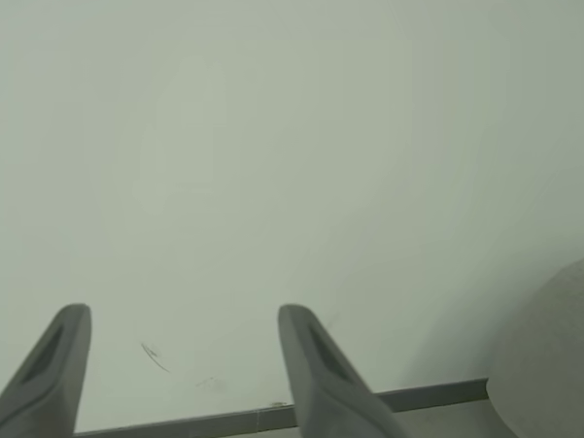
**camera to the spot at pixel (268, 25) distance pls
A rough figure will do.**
52 centimetres or so.

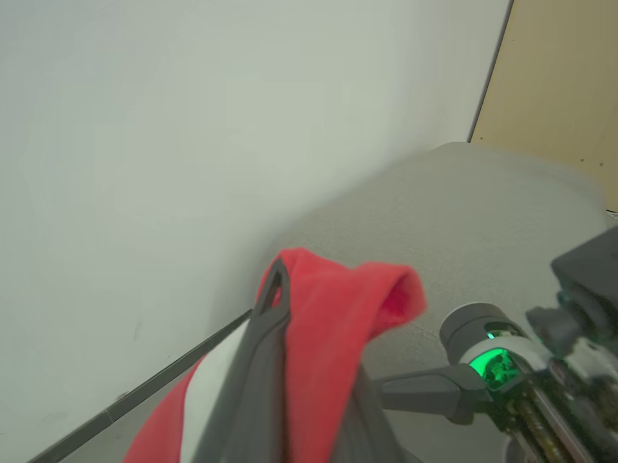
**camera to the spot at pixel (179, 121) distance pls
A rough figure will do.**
47 centimetres or so.

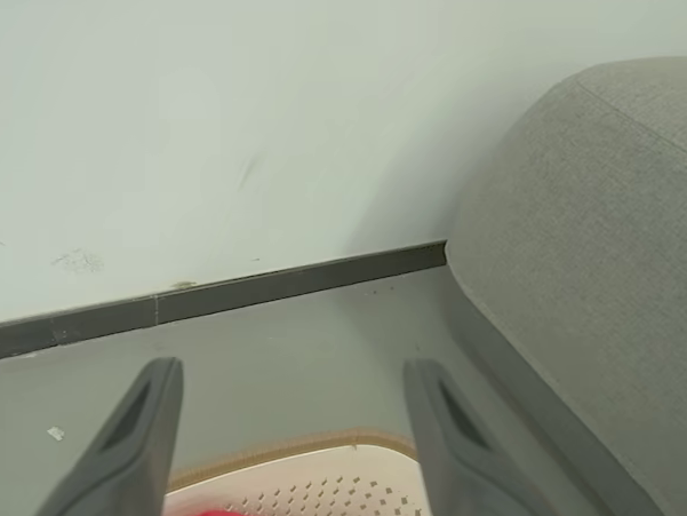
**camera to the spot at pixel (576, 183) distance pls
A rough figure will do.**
48 centimetres or so.

